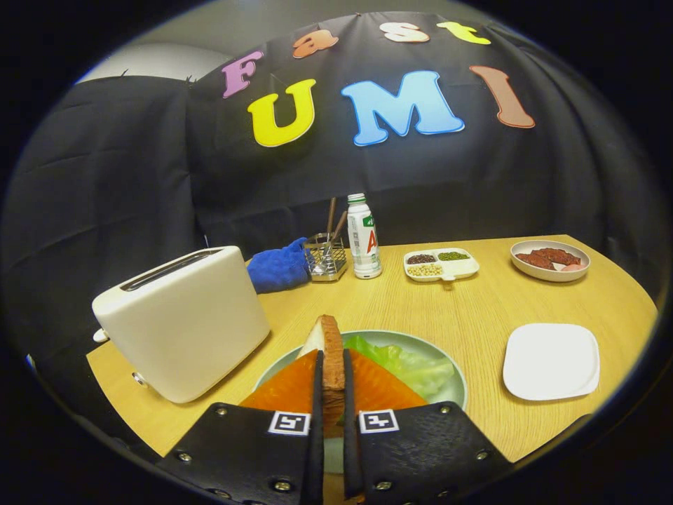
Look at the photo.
1. Looking at this photo, what's the depth of the surface at x=417, y=277?
[A] 5 inches
[B] 7 inches
[C] 11 inches
[D] 18 inches
[D] 18 inches
2. Is the surface at x=277, y=113 at less than 40 inches from the camera?
[A] Yes
[B] No
[A] Yes
3. The surface at x=374, y=253 or the surface at x=304, y=416, which one's closer?
[A] the surface at x=374, y=253
[B] the surface at x=304, y=416
[B] the surface at x=304, y=416
